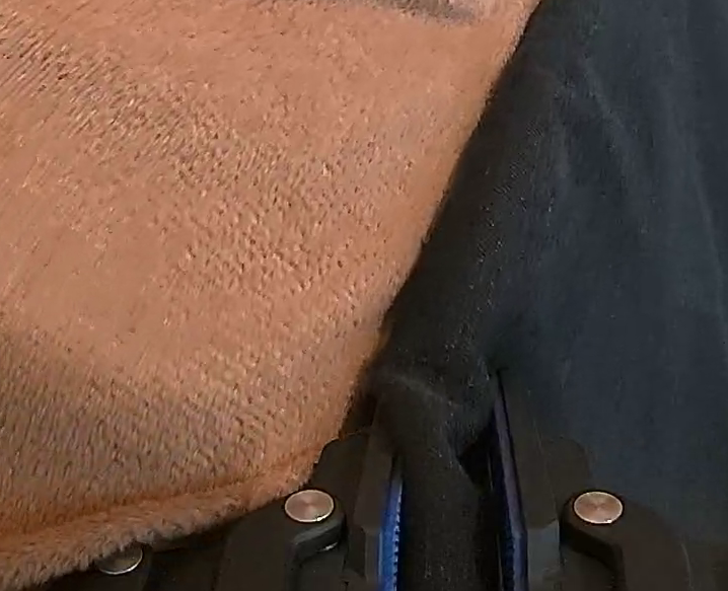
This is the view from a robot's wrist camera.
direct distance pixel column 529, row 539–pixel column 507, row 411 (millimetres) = 31
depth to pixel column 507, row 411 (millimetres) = 105
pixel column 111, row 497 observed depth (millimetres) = 89
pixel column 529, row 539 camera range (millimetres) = 77
